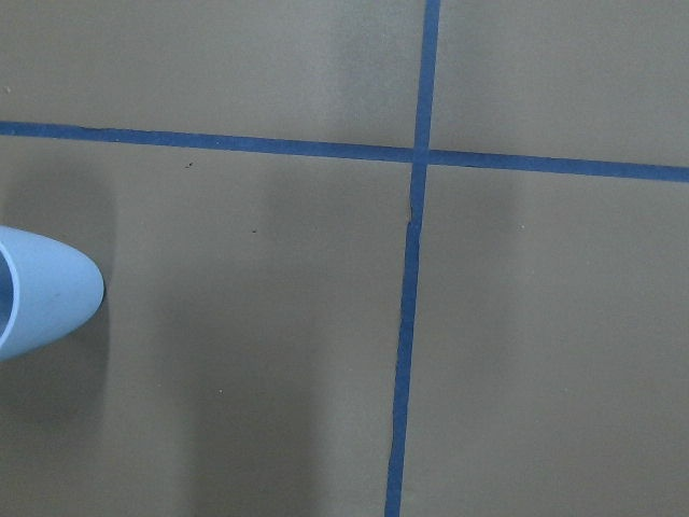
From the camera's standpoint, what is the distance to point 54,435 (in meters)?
0.345

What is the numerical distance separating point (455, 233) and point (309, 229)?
0.100m

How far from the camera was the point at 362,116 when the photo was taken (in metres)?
0.343

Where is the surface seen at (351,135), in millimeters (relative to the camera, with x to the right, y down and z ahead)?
(4, -84, 343)

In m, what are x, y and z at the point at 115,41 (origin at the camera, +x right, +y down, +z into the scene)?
(-0.163, -0.152, 0.351)

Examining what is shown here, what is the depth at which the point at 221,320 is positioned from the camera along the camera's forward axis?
34.3 cm

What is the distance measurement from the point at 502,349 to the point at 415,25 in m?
0.230

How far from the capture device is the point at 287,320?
34.2 cm

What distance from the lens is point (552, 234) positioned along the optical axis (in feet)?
1.105

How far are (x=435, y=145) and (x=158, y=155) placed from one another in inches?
7.57

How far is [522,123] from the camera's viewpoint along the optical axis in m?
0.340

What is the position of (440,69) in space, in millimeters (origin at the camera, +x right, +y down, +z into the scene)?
(65, -129, 343)

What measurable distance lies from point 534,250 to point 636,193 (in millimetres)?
79

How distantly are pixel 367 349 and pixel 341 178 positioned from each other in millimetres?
119

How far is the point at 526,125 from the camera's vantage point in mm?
339

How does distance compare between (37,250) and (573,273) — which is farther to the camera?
(573,273)

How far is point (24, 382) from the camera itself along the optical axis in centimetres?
34.7

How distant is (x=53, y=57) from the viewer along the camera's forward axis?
1.157 feet

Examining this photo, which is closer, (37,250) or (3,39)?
(37,250)

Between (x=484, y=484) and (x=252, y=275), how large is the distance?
0.211 m
